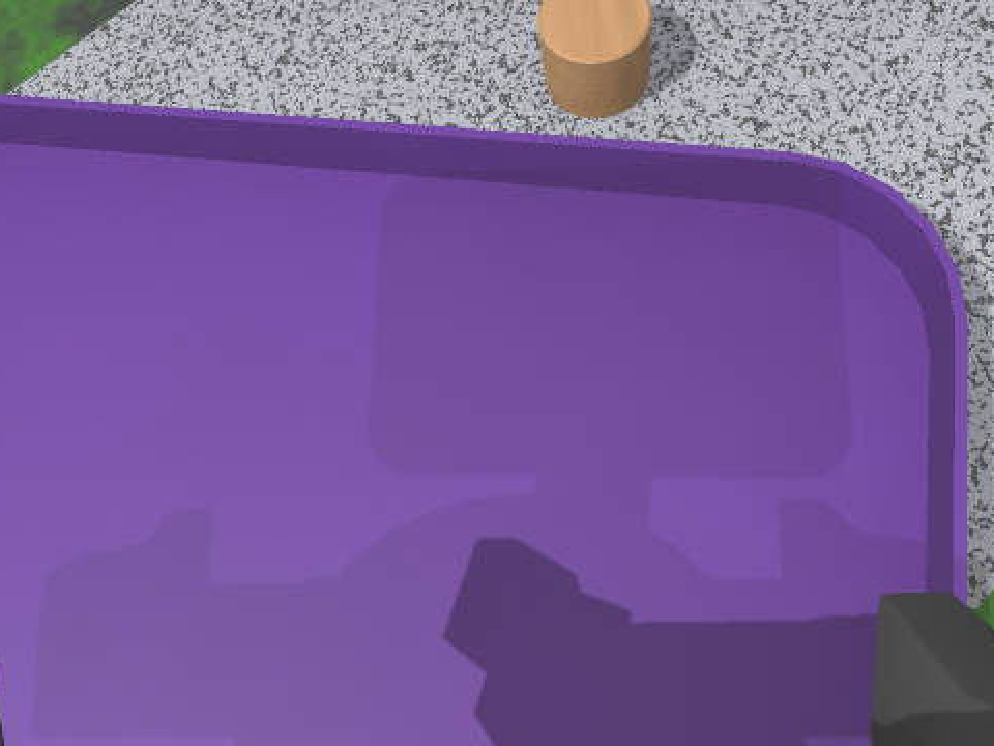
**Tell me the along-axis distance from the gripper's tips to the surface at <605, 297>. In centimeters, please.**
10.8 cm

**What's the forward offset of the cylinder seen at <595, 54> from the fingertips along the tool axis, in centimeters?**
12.1 cm

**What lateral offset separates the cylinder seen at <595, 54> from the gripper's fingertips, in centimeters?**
right 2.6 cm

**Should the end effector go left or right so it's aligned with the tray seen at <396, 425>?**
left

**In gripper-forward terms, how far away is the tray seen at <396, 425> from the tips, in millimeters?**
97 mm

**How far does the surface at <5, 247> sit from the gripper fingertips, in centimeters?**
17.3 cm

